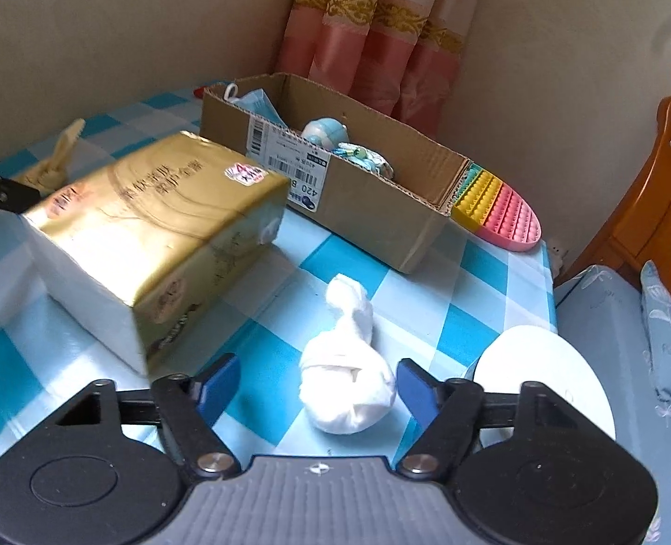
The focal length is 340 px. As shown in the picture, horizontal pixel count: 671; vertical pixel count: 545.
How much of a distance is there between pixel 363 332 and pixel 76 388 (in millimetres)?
158

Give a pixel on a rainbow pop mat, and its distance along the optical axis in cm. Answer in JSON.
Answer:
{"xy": [499, 209], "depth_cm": 41.0}

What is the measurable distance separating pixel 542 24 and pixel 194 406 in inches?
46.15

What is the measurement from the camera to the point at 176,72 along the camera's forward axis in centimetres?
40.2

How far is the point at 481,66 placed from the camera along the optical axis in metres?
0.85

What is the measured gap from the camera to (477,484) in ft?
0.15

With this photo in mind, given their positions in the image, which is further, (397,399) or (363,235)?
(363,235)

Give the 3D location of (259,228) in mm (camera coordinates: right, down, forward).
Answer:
(-45, -27, 205)

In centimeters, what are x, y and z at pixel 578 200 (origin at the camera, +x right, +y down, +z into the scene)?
(80.2, -24.0, 91.9)

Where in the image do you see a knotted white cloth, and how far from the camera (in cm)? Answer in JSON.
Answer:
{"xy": [348, 382], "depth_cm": 15.5}

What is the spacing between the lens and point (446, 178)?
333 mm

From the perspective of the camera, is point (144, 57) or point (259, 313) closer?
point (259, 313)

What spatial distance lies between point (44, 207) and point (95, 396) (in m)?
0.12

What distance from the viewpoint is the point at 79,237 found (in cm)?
12.4

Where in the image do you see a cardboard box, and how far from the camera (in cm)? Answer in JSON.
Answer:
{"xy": [378, 195], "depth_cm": 23.8}

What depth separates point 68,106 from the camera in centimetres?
27.2

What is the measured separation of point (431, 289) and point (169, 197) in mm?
203

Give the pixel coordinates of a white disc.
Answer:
(546,377)

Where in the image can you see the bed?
(625,335)

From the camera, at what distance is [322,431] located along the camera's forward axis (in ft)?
0.54

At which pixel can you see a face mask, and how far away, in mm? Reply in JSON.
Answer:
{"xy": [257, 104], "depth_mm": 268}

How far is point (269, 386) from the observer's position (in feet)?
0.56
